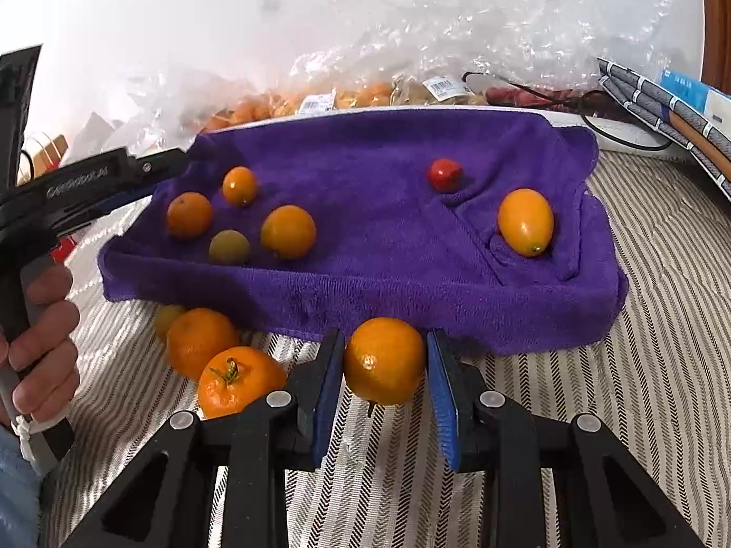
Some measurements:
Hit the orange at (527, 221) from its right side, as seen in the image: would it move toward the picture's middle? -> yes
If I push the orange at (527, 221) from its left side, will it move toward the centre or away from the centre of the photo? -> away from the centre
